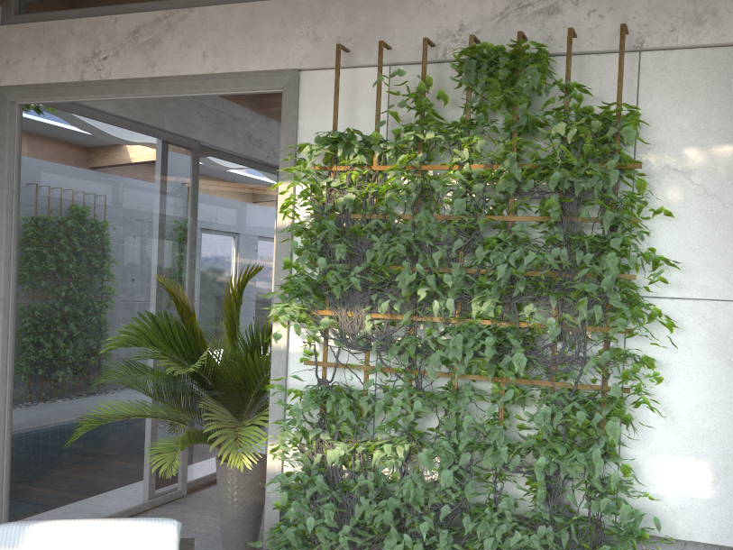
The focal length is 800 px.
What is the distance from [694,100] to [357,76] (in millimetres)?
1440

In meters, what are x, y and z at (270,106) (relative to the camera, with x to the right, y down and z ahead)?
(-0.45, -0.79, 3.82)

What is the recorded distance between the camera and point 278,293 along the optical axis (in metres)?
3.73

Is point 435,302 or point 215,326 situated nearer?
point 435,302

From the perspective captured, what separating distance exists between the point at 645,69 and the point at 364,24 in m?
1.23

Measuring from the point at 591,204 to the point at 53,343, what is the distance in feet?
9.50

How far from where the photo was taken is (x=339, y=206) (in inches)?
136

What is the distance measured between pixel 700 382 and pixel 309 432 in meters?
1.62

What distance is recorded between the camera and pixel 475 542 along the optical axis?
3.15 meters

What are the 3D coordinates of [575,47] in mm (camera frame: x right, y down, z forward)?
(840, -913, 3206)

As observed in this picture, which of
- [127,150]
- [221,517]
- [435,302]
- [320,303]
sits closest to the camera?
[435,302]

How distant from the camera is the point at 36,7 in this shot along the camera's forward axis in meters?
4.41

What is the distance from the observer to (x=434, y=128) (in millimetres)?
3217

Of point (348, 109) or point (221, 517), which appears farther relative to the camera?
point (221, 517)

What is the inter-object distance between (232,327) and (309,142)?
3.15ft

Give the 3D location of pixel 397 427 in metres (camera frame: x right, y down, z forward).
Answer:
(0.13, 0.65, 3.37)

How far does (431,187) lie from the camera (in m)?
3.37

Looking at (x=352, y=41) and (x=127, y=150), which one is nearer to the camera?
(x=352, y=41)

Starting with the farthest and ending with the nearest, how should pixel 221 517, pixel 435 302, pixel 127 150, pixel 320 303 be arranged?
pixel 127 150 > pixel 221 517 > pixel 320 303 > pixel 435 302

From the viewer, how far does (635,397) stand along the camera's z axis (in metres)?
3.11

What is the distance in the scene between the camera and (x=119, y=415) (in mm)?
4127

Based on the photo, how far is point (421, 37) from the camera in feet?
11.4

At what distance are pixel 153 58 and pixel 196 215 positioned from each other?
806 millimetres
